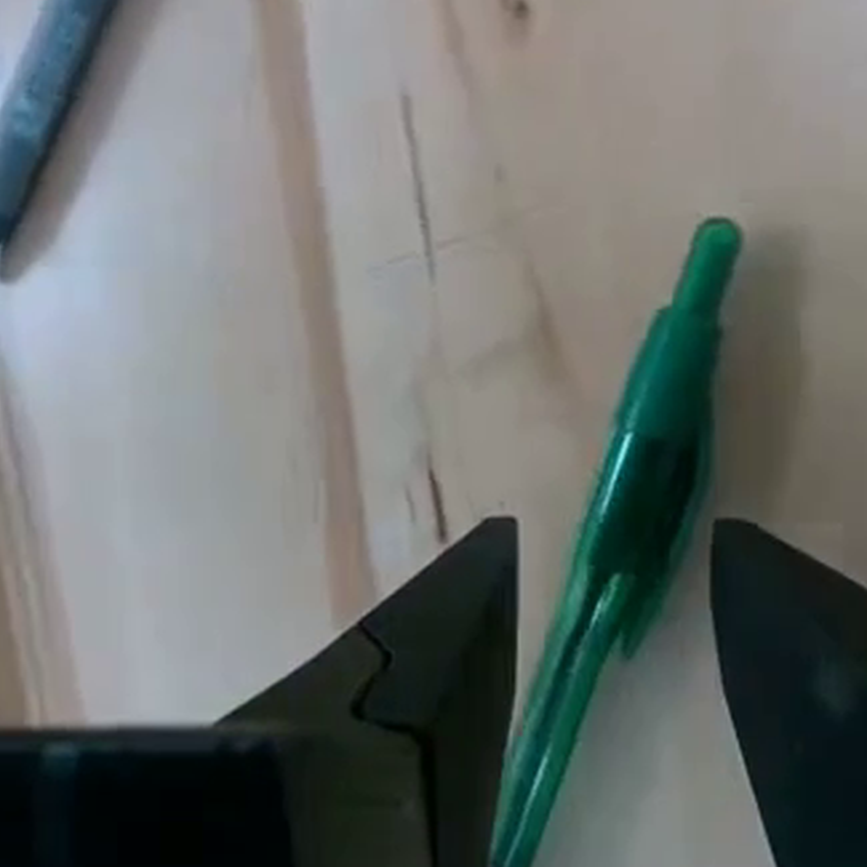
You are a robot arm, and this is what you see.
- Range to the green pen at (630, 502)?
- Its depth is about 11.2 cm.
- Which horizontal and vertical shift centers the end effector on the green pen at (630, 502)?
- Correction is 0.0 cm right and 0.6 cm up.
